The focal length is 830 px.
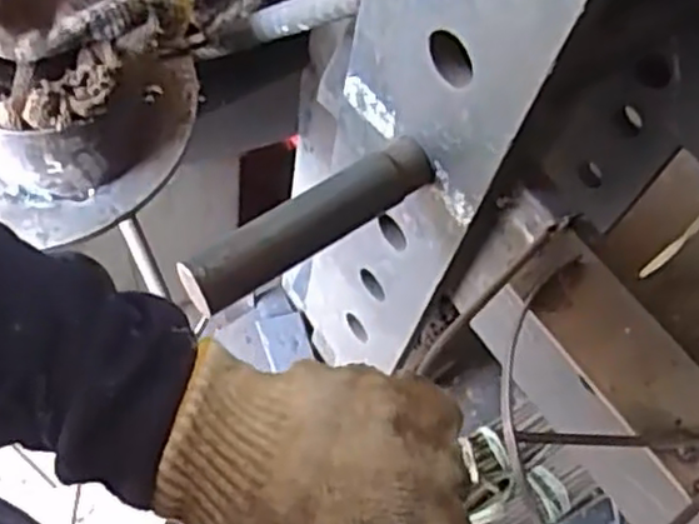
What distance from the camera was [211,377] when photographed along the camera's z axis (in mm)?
322

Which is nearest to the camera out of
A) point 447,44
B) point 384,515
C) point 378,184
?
point 384,515

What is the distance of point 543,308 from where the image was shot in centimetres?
42.0

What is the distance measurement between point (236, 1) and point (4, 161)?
223 mm

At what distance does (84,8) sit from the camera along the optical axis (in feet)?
1.608

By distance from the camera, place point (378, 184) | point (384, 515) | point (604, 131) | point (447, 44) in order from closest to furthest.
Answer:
point (384, 515)
point (447, 44)
point (378, 184)
point (604, 131)

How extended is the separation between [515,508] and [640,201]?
0.342m

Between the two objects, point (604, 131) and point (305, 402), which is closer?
point (305, 402)

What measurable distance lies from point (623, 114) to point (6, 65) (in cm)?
54.8

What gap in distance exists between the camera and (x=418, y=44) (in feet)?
1.430

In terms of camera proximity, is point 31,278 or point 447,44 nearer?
point 31,278

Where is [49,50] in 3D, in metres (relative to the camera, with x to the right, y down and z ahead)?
(-0.181, -0.128, 0.487)

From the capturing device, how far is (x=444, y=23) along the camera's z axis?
1.342 feet

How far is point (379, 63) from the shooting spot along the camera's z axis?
1.571ft

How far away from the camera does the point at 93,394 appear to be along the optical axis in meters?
0.300

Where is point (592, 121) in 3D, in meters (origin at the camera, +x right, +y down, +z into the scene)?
(0.233, -0.136, 0.812)

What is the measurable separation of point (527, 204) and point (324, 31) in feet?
0.988

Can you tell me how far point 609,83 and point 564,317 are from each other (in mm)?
410

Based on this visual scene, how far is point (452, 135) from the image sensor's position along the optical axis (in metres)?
0.457

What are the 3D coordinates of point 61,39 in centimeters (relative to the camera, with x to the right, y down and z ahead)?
(-17.3, -13.4, 48.5)

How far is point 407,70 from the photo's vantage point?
45.9cm

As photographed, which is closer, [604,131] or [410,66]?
[410,66]

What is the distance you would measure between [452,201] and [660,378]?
151 millimetres
